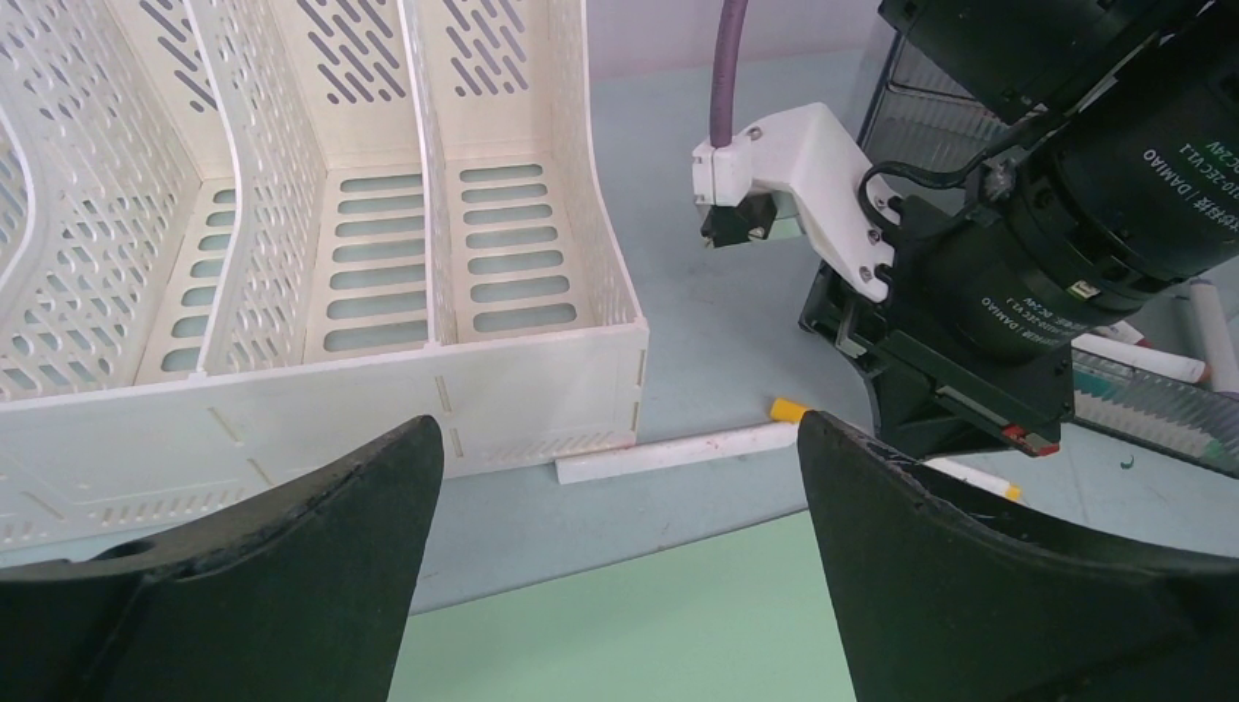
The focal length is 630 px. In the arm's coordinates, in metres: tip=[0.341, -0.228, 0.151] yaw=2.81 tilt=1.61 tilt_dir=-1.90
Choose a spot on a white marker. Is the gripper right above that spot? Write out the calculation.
White marker: at (672, 451)
Going straight down, the gripper lands at: (598, 630)
Gap right in the picture ≈ 0.035 m
Gap up in the picture ≈ 0.083 m
Picture right, in the arm's axes = (cos(yaw), sin(yaw)) = (cos(2.81), sin(2.81)) = (-0.946, 0.326)
Picture up, in the arm's axes = (-sin(yaw), cos(yaw)) = (-0.326, -0.946)
Move = gap right · picture right + gap up · picture up = 0.035 · (-0.946, 0.326) + 0.083 · (-0.326, -0.946) = (-0.060, -0.067) m
Goal = tip + move = (0.341, -0.228) + (-0.060, -0.067) = (0.281, -0.295) m
Length of the move = √((-0.060)² + (-0.067)²) = 0.090 m
Lined up (within 0.02 m)? 0.090 ≥ 0.02, so no
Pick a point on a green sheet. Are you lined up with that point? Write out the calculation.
Green sheet: at (658, 614)
Going straight down, the gripper lands at: (598, 630)
Gap right in the picture ≈ 0.025 m
Gap up in the picture ≈ 0.007 m
Picture right, in the arm's axes = (cos(yaw), sin(yaw)) = (cos(2.81), sin(2.81)) = (-0.946, 0.326)
Picture up, in the arm's axes = (-sin(yaw), cos(yaw)) = (-0.326, -0.946)
Move = gap right · picture right + gap up · picture up = 0.025 · (-0.946, 0.326) + 0.007 · (-0.326, -0.946) = (-0.026, 0.002) m
Goal = tip + move = (0.341, -0.228) + (-0.026, 0.002) = (0.315, -0.226) m
Length of the move = √((-0.026)² + 0.002²) = 0.026 m
Lined up (within 0.02 m)? 0.026 ≥ 0.02, so no
